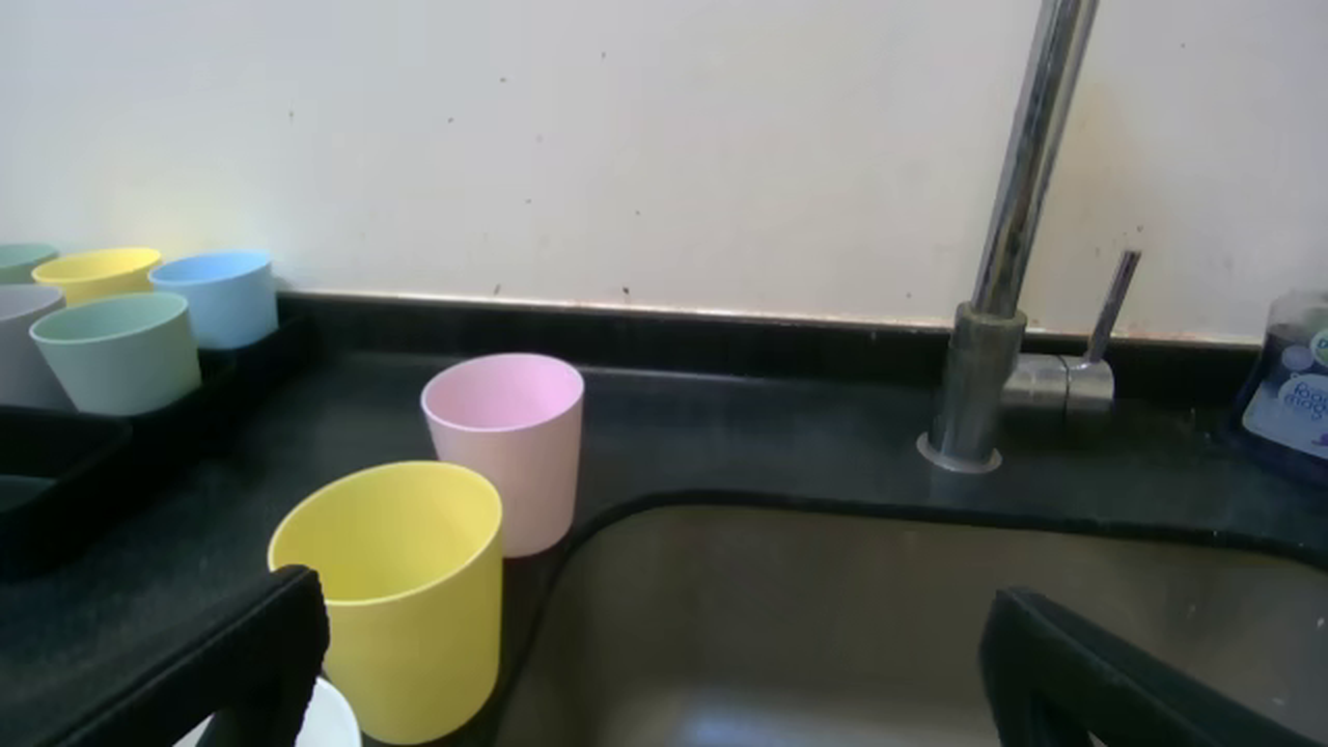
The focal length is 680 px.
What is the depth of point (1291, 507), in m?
0.372
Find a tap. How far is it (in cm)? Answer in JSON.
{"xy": [992, 380], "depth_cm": 37.1}
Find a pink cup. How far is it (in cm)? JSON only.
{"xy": [501, 403], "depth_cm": 34.3}
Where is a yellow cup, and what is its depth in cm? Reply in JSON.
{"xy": [395, 532], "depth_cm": 26.5}
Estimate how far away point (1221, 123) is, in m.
0.401
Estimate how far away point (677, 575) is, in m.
0.341
